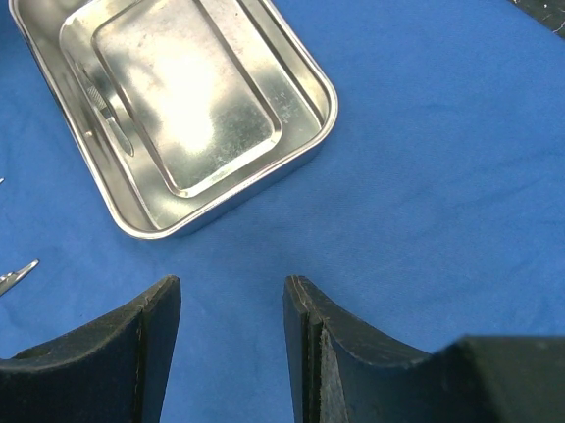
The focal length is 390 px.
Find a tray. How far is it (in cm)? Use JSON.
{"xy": [193, 102], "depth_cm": 29.4}
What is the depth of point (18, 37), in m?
0.329
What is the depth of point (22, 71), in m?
0.323
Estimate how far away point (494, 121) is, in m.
0.253
